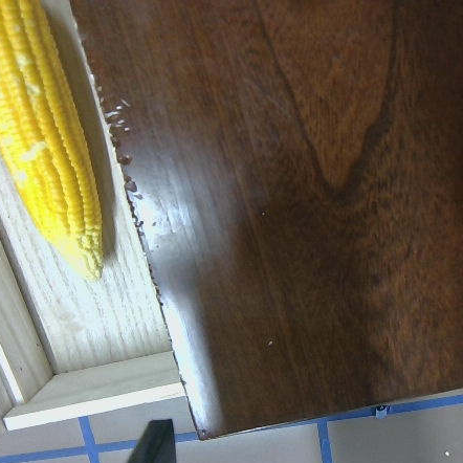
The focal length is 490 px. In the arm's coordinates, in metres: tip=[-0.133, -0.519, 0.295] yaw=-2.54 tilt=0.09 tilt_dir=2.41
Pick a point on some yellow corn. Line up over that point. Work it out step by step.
Yellow corn: at (7, 44)
Where the gripper would land: (302, 328)
Gap right in the picture ≈ -0.152 m
Gap up in the picture ≈ 0.148 m
Picture right, in the arm's axes = (cos(yaw), sin(yaw)) = (cos(-2.54), sin(-2.54)) = (-0.824, -0.566)
Picture up, in the arm's axes = (-sin(yaw), cos(yaw)) = (0.566, -0.824)
Move = gap right × picture right + gap up × picture up = -0.152 × (-0.824, -0.566) + 0.148 × (0.566, -0.824) = (0.209, -0.036) m
Target = tip + move = (-0.133, -0.519) + (0.209, -0.036) = (0.076, -0.555) m
Distance to move = √(0.209² + (-0.036)²) = 0.212 m
Lined up to begin with (within 0.02 m)? 0.212 ≥ 0.02, so no
